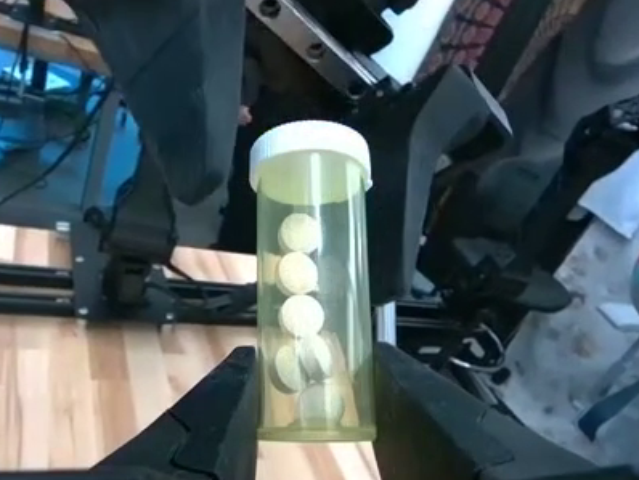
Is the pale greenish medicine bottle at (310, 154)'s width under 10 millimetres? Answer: no
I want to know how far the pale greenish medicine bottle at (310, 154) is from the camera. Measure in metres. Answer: 0.104 metres
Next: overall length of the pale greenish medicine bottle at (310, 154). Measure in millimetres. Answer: 61 millimetres
